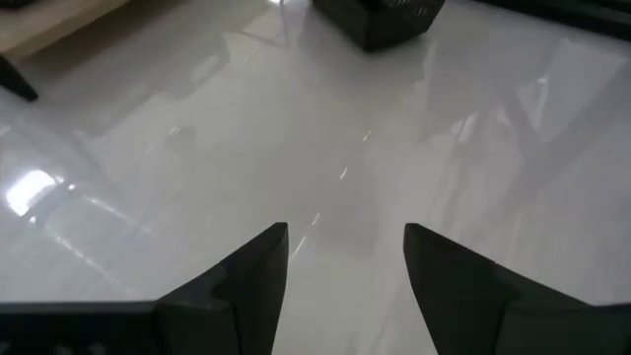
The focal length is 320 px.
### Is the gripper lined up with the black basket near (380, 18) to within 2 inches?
No.

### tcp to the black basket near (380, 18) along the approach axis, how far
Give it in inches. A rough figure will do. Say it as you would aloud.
Ten inches.

